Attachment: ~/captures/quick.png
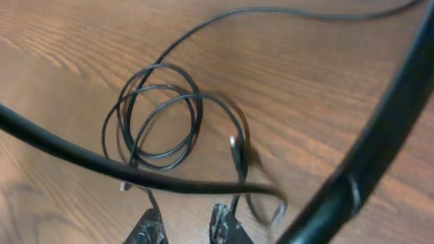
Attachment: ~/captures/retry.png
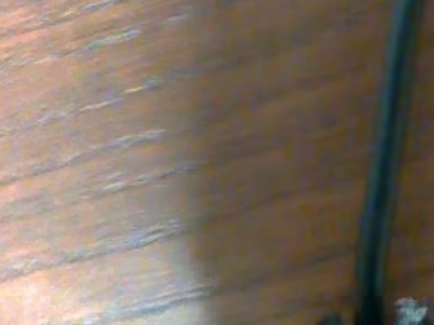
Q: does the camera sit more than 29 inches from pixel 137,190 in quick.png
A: no
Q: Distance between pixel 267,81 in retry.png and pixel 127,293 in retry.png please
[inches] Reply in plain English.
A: approx 1.7 inches
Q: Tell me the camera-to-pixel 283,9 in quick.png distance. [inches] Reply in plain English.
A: Roughly 15.5 inches.
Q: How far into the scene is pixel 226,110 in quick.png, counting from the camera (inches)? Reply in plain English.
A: About 14.8 inches.
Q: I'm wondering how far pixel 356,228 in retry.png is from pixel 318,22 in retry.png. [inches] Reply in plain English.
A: The distance is about 1.3 inches.
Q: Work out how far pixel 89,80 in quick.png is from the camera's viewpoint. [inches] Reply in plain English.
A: I'd estimate 19.3 inches.
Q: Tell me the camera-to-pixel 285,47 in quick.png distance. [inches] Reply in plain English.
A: 14.8 inches from the camera.
